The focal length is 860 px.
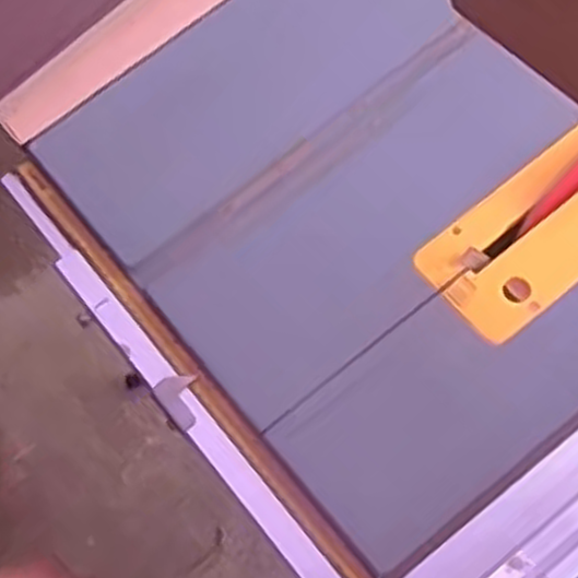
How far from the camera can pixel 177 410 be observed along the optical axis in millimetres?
640

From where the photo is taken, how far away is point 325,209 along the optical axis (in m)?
0.693

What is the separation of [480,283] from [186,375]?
23.1 centimetres

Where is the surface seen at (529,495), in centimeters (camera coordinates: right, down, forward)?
(15.8, 13.7, 57.4)

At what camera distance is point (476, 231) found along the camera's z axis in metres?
0.669

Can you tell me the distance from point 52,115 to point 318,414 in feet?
1.141

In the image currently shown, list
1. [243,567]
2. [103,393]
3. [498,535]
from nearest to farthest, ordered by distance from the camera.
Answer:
[498,535]
[243,567]
[103,393]

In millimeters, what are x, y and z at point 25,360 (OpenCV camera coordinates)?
(-515, 139, 1650)

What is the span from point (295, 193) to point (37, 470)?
40.69 inches

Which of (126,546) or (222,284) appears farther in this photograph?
(126,546)

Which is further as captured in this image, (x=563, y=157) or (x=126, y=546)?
(x=126, y=546)

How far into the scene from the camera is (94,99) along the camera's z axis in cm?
74.4

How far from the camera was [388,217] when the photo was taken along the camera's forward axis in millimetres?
689

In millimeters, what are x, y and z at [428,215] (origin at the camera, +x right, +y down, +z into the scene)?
(109, -57, 690)

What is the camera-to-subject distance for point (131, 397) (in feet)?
5.184

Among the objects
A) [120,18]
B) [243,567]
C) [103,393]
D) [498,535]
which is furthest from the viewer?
[103,393]

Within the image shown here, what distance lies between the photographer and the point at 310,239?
682 mm

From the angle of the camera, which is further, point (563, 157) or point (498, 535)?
point (563, 157)

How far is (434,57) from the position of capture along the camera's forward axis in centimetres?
73.5

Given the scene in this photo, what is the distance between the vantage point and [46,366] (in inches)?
64.63

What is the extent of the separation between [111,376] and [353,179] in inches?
40.08

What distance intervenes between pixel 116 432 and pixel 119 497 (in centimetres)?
12.6

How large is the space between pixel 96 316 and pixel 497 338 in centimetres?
30.6
